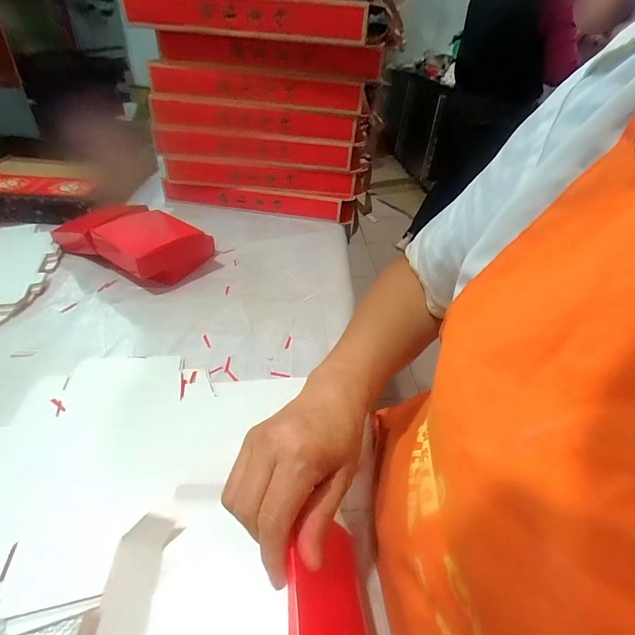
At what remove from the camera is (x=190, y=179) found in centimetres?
82.9

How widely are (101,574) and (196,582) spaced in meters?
0.076

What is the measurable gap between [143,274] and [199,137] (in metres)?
0.344

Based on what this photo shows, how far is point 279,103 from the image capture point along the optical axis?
0.752m

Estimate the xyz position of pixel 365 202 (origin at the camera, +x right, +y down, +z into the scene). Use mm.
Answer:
(130, -311, 1008)

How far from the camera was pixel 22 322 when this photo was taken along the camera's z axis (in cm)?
52.2

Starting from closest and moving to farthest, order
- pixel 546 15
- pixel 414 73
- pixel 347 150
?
1. pixel 347 150
2. pixel 546 15
3. pixel 414 73

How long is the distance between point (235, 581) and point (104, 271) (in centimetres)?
54.0

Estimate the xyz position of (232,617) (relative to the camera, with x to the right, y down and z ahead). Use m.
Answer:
(-0.069, 0.243, 0.302)

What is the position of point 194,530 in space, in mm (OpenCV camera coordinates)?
(-109, 189, 331)

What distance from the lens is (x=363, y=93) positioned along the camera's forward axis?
2.520ft

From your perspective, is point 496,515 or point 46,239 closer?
point 496,515

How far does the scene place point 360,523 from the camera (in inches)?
13.23

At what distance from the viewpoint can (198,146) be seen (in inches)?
30.44

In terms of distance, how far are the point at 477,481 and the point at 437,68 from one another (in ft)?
8.032

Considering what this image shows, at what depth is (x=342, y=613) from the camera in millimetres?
295

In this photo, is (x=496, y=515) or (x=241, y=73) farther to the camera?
(x=241, y=73)

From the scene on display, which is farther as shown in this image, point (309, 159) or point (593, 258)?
point (309, 159)

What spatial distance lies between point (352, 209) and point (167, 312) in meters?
0.506

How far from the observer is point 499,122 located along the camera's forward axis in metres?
1.342

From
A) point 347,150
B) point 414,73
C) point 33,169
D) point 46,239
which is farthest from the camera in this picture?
point 414,73

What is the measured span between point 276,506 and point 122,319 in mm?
438

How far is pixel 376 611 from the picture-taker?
299 mm
